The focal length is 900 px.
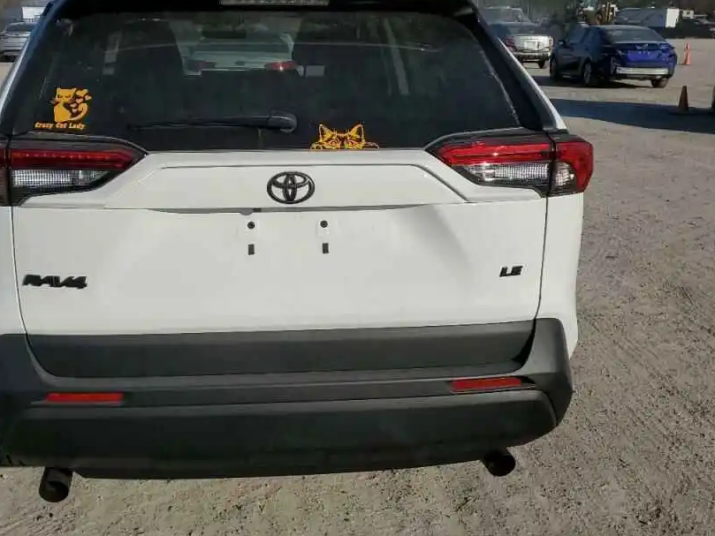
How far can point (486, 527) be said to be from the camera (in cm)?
336

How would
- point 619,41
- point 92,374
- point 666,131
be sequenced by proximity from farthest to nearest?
point 619,41 → point 666,131 → point 92,374

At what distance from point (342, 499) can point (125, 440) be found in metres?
1.19

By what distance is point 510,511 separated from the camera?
3.47 meters

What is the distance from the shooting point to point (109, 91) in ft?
8.83

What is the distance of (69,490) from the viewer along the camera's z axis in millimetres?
3124

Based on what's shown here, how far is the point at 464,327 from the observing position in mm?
2726

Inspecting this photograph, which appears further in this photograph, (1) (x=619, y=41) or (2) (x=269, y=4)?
(1) (x=619, y=41)

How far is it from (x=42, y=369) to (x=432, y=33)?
65.8 inches

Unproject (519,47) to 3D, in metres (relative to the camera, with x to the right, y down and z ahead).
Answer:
(5.63, -7.73, 31.70)

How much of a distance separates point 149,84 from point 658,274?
477 cm

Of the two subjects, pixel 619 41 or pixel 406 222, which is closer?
pixel 406 222

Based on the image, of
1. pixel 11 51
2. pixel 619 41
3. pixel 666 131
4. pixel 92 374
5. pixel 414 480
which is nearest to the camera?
pixel 92 374

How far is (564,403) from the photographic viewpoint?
9.44ft

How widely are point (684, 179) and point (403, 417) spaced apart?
28.2 feet

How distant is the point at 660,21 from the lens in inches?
2477

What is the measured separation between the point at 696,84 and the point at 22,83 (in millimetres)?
25045

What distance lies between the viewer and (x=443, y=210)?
267 centimetres

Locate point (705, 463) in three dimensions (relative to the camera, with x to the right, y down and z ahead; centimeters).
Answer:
(144, 81, 390)

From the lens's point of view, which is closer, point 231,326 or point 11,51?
point 231,326

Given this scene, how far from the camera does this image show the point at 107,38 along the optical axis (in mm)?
2790

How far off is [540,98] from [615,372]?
2.34 meters

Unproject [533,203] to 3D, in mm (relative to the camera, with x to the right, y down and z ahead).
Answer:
(527, -196, 2752)
